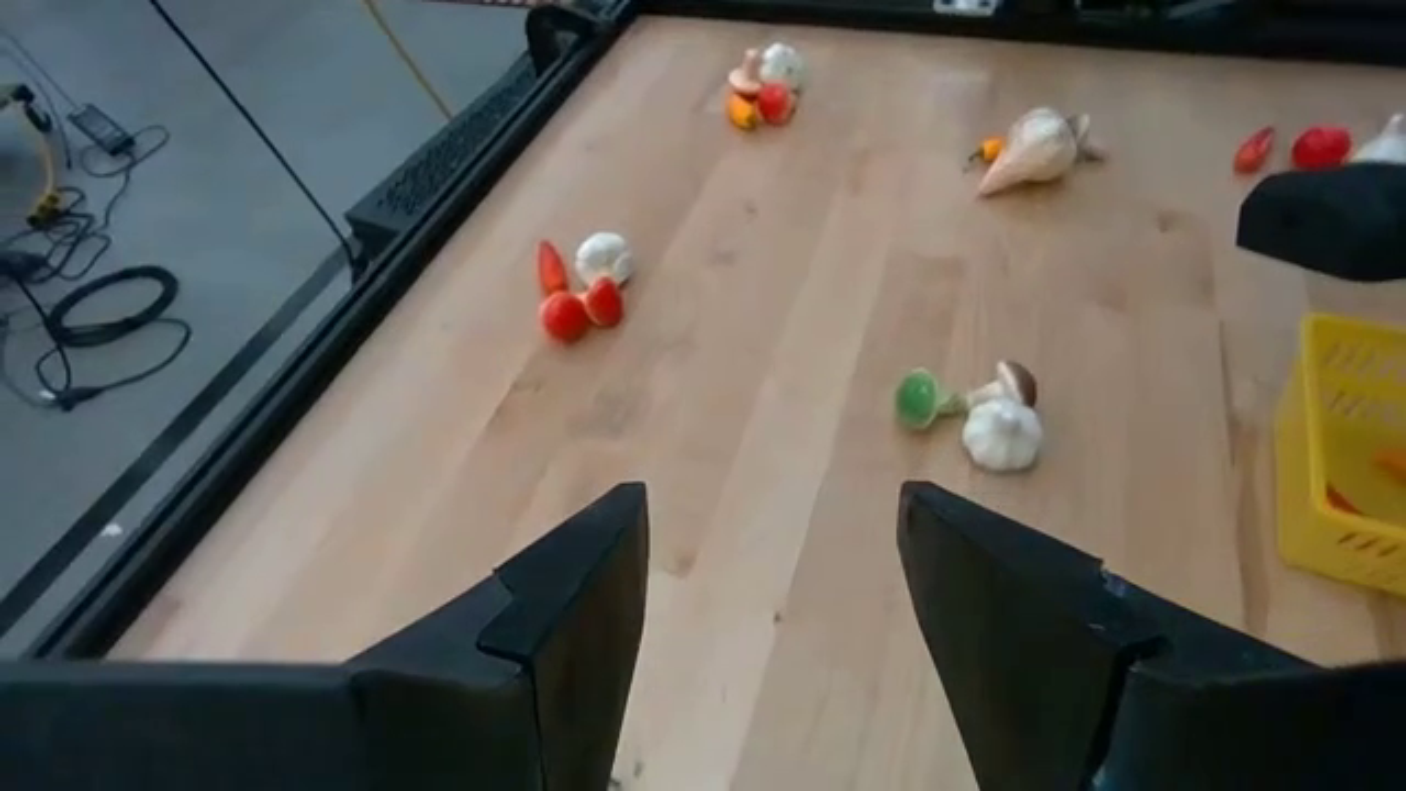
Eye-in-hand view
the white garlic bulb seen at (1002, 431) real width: 4 centimeters.
